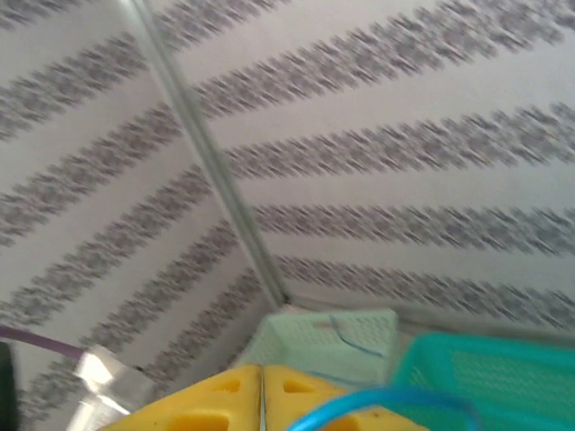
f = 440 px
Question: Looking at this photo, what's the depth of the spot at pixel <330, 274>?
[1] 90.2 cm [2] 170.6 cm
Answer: 1

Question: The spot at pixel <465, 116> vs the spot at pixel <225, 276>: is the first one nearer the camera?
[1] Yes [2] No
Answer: 1

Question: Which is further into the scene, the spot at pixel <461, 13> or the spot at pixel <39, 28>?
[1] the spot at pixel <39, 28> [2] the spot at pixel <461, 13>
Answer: 1

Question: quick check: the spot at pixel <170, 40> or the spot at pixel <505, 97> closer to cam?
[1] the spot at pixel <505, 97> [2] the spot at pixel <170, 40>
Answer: 1

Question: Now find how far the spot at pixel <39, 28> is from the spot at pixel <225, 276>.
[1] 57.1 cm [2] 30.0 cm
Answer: 1

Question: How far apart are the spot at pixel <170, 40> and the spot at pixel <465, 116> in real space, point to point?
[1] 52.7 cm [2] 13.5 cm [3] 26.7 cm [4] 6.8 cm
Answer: 1

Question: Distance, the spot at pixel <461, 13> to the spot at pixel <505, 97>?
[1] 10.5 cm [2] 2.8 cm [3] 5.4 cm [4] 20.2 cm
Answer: 1

